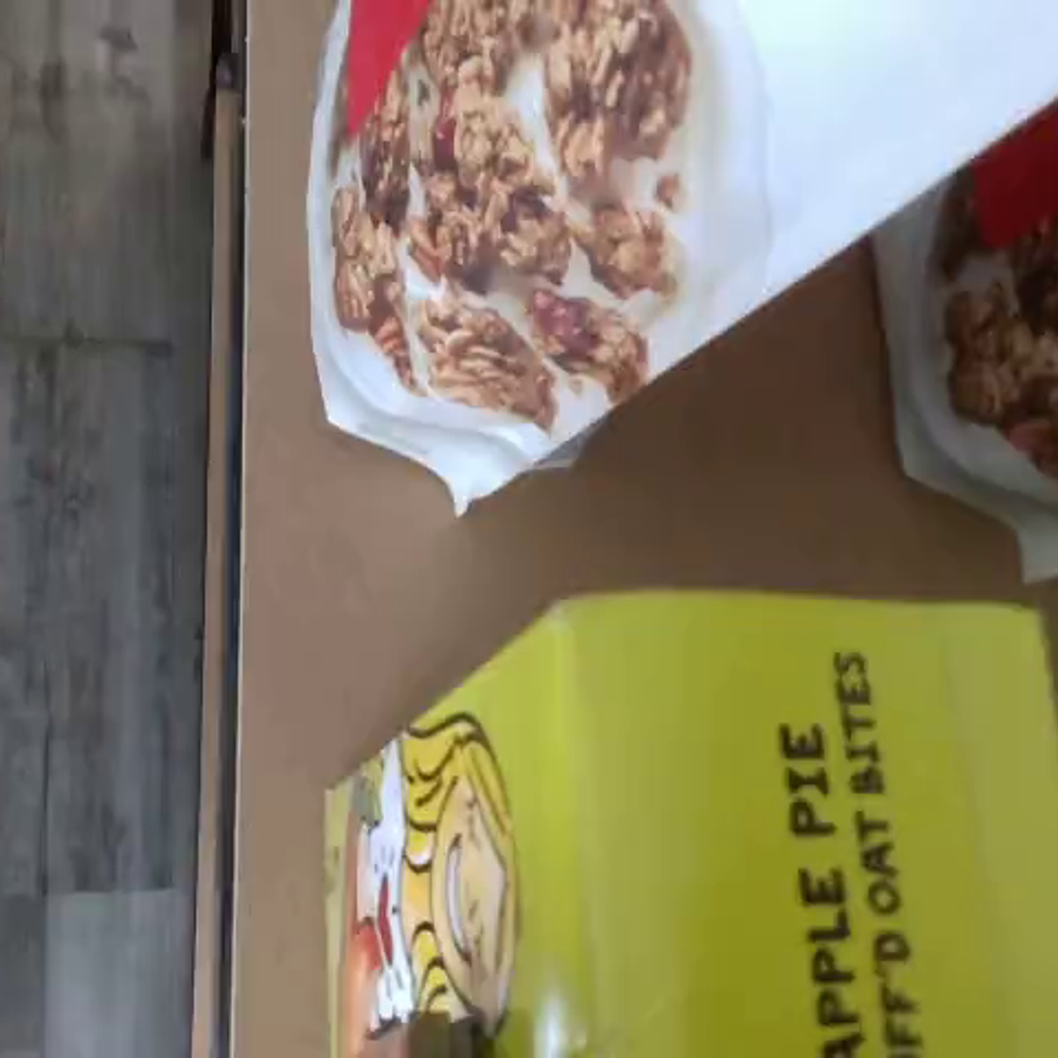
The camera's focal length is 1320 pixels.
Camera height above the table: 26.2 centimeters.
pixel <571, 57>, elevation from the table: 11.5 centimeters.
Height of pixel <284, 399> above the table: 0.0 centimeters.
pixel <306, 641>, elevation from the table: 0.0 centimeters.
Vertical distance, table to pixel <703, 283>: 10.9 centimeters.
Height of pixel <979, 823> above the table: 15.3 centimeters.
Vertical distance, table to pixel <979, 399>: 3.2 centimeters.
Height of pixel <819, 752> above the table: 15.4 centimeters.
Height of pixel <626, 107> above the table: 11.9 centimeters.
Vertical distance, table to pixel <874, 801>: 15.4 centimeters.
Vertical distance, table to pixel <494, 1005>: 12.0 centimeters.
